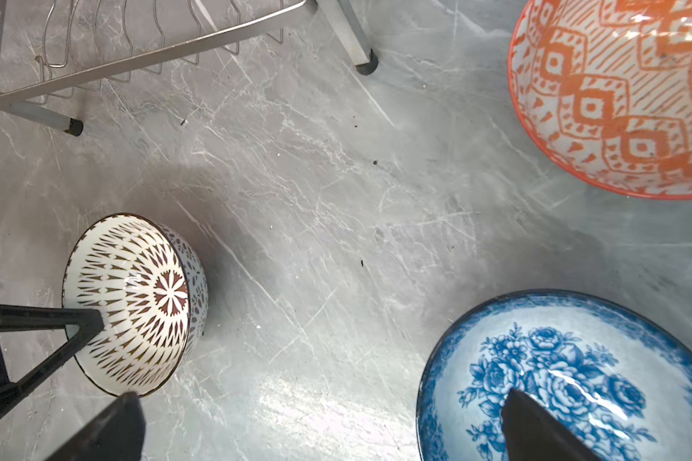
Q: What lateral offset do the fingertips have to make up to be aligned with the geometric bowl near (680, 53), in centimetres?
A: Approximately 18.1 centimetres right.
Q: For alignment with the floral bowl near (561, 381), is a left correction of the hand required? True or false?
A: false
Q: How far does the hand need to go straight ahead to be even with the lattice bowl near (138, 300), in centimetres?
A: I'd say 16.3 centimetres.
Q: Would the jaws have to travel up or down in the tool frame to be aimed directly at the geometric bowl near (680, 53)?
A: Move the gripper up.
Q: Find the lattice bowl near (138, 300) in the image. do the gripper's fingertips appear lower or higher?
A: The gripper's fingertips are lower in the image.
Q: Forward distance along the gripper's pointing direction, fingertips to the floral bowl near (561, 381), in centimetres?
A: Still 6.5 centimetres.
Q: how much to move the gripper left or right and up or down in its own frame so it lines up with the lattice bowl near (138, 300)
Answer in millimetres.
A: Go 142 millimetres left and 105 millimetres down.
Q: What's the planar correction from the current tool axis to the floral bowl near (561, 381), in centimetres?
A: The gripper should go 12.5 centimetres right and 7.3 centimetres down.
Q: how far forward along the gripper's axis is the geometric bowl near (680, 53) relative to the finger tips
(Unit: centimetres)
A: Around 12.9 centimetres to go.
